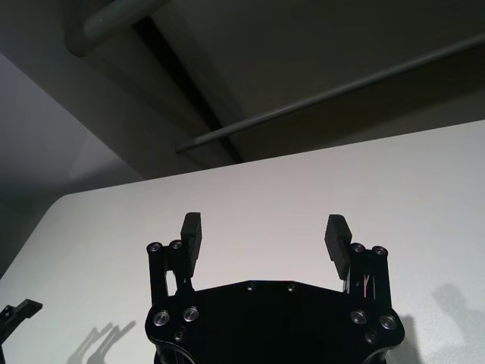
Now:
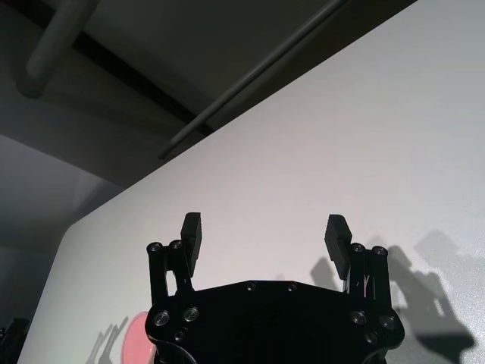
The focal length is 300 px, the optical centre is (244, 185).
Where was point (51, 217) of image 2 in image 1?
[46, 180]
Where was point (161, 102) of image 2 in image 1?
[188, 97]
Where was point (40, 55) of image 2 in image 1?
[103, 19]
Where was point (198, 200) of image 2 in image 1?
[244, 223]
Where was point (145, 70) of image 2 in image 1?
[187, 63]
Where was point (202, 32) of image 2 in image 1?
[258, 48]
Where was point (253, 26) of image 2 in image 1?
[307, 59]
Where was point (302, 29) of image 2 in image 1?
[360, 82]
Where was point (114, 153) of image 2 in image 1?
[136, 136]
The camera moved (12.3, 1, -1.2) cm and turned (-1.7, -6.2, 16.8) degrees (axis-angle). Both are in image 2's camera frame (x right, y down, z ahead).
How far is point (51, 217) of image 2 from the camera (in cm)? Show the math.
Same point in image 1: (46, 180)
Lens distortion: small
With the camera's turn undone = (46, 180) rotated by (1.7, 6.2, -16.8) degrees = (95, 221)
Shift in x = 95 − 51 = 44 px
Pixels from centre = 95 − 244 = -149 px
Depth = (focal length × move right − pixels from centre × move ahead) ÷ shift = (300 × 12.3 − (-149) × (-1.2)) ÷ 44 = (3690 − 178.8) ÷ 44 = 3511.2 ÷ 44 = 79.8 cm
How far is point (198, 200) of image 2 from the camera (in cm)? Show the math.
Same point in image 1: (244, 223)
Lens distortion: small
With the camera's turn undone = (244, 223) rotated by (1.7, 6.2, -16.8) degrees = (286, 208)
Shift in x = 286 − 198 = 88 px
Pixels from centre = 286 − 244 = 42 px
Depth = (focal length × move right − pixels from centre × move ahead) ÷ shift = (300 × 12.3 − 42 × (-1.2)) ÷ 88 = (3690 − (-50.4)) ÷ 88 = 3740.4 ÷ 88 = 42.5 cm
